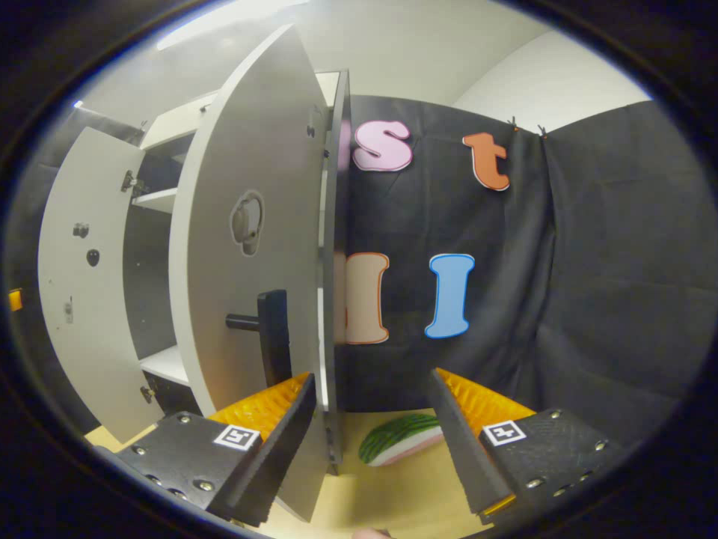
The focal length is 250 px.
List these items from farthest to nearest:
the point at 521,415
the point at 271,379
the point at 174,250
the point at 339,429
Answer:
the point at 339,429 > the point at 271,379 > the point at 174,250 > the point at 521,415

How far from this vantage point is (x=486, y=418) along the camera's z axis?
75 millimetres

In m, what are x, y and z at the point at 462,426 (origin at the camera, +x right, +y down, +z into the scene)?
(0.043, 0.075, 0.074)

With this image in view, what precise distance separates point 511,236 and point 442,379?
80.3 centimetres

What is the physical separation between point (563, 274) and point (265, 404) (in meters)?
0.978

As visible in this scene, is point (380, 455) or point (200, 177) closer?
point (200, 177)

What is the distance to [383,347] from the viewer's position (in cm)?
73.2

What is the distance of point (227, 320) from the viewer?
132 millimetres

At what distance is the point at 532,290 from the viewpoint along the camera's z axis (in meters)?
0.721

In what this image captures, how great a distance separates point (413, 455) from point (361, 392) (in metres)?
0.320

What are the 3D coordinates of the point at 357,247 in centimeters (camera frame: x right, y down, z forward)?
(-0.6, -7.4, 71.0)

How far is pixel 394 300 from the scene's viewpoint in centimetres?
72.4

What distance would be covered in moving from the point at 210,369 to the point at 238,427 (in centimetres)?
5.7

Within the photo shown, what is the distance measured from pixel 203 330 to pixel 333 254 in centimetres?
25.5

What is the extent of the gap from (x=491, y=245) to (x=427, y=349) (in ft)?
1.494

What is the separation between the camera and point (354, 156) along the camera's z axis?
0.696 metres

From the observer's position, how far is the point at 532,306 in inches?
28.33

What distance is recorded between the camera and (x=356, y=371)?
0.735 m

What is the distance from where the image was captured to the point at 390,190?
2.317ft

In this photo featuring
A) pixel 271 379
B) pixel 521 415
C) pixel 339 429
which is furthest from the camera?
pixel 339 429

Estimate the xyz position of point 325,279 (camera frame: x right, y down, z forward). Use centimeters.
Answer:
(-4.9, 1.7, 35.2)

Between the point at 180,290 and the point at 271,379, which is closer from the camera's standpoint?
the point at 180,290

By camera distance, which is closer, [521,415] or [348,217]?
[521,415]
